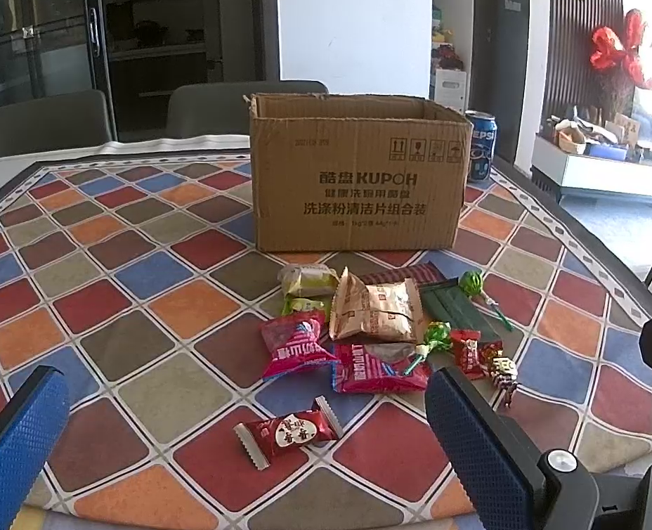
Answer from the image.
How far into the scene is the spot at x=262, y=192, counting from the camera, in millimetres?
Approximately 425 millimetres.
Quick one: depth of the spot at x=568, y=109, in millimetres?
The depth is 2340 millimetres.
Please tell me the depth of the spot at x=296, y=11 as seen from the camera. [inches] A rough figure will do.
It's 54 inches away.
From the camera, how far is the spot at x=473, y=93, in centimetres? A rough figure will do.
Approximately 344 centimetres.
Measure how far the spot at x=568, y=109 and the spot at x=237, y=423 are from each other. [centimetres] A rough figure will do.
Around 285 centimetres, point to point.
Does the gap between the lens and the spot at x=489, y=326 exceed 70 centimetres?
nope
